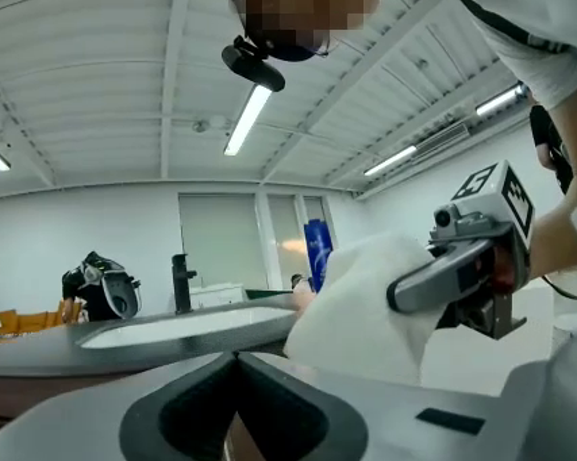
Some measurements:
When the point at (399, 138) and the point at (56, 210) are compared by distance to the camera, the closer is the point at (56, 210).
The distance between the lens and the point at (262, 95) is 2.02 meters.
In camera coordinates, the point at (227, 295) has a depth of 2.98 meters.
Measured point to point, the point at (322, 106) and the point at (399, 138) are 1.87 meters apart.
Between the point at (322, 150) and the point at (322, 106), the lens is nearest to the point at (322, 106).
